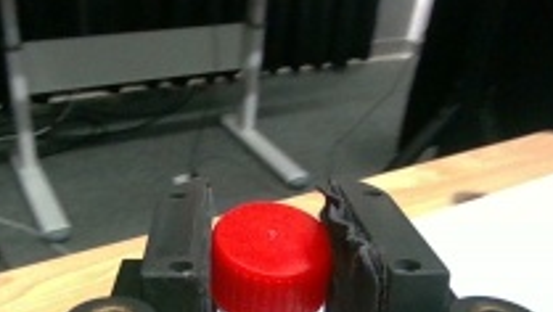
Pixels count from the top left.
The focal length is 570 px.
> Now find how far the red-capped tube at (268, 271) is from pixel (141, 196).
156 centimetres
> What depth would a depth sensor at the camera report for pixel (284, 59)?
252 centimetres
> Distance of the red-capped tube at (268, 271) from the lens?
8 centimetres
